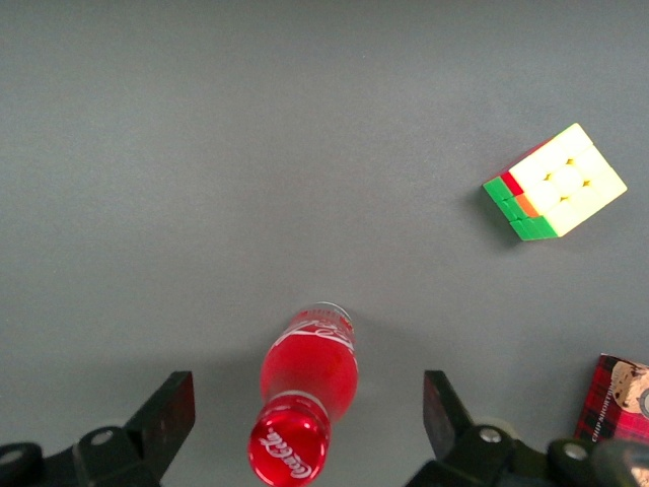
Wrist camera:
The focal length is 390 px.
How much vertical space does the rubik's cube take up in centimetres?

5.7

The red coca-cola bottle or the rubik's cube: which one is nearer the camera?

red coca-cola bottle

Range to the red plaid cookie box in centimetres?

27.4

